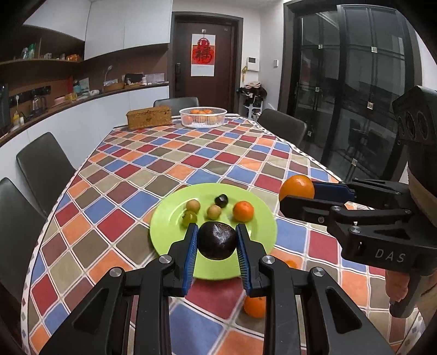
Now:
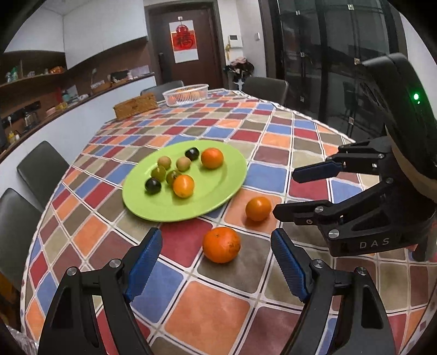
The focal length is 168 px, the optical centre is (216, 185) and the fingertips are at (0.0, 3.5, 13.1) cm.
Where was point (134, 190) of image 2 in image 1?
[163, 235]
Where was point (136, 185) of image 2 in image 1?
[164, 227]
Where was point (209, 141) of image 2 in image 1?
[234, 186]
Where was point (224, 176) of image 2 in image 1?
[255, 233]
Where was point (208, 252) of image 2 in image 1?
[247, 309]
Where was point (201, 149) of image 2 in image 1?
[230, 197]
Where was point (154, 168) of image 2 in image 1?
[185, 213]
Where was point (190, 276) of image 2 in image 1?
[229, 327]
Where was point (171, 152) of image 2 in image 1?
[198, 193]
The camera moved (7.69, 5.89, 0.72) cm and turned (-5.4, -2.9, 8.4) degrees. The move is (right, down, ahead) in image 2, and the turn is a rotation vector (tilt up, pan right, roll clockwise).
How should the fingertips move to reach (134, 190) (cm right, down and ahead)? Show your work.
Match in image 1: (163, 235)
Lens distortion: too large to triangulate
Depth by eye: about 26.3 cm
Right of the camera: about -14.1 cm
Down from the camera: about 0.9 cm
From the fingertips = (right, down, depth) - fingertips = (-14.1, 0.9, 26.3) - (0.0, 3.5, 13.1) = (-14.1, -2.6, 13.2) cm
Would the fingertips close on that exact spot? no
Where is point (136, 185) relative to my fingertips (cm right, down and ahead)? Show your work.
Match in image 1: (164, 227)
Lens distortion: too large to triangulate
Depth by eye: about 27.7 cm
Right of the camera: about -14.4 cm
Down from the camera: about -0.1 cm
From the fingertips = (right, down, depth) - fingertips = (-14.4, -0.1, 27.7) - (0.0, 3.5, 13.1) = (-14.4, -3.6, 14.6) cm
Would the fingertips close on that exact spot? no
